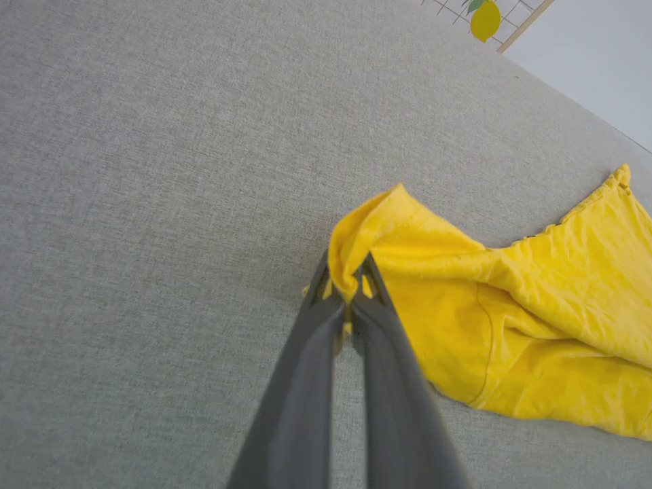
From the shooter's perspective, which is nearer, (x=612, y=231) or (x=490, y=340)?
(x=490, y=340)

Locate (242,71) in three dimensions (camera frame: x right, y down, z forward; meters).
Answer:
(-0.055, -0.115, 0.216)

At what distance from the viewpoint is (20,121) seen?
0.16 metres

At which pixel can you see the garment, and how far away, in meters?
(547, 305), 0.204 meters

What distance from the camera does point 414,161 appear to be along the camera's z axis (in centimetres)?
24.7

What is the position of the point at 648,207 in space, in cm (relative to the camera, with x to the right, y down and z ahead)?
(39.6, -4.5, 38.2)

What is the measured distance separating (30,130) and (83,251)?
69mm

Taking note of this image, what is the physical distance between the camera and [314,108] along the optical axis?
0.750 feet

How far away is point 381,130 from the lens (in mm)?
245

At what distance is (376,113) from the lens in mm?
250

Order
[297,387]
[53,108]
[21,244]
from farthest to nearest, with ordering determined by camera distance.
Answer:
[53,108] > [21,244] > [297,387]

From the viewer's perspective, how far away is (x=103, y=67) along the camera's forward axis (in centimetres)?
18.2

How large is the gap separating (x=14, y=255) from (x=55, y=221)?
0.066 ft

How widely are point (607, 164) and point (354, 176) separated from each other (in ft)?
1.19

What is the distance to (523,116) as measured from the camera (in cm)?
34.0

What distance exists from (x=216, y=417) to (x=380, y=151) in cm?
19.1

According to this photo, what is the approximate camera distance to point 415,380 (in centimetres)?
6.4

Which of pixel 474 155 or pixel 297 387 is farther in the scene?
pixel 474 155
